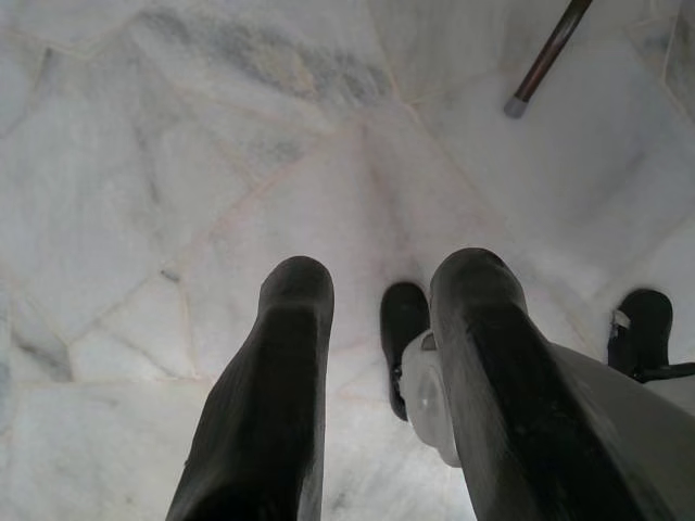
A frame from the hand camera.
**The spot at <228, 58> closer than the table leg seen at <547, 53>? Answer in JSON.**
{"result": false}

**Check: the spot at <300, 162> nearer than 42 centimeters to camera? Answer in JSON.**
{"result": false}

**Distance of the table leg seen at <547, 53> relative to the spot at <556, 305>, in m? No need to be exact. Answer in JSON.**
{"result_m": 0.31}

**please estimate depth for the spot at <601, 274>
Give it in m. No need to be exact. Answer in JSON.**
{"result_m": 0.58}

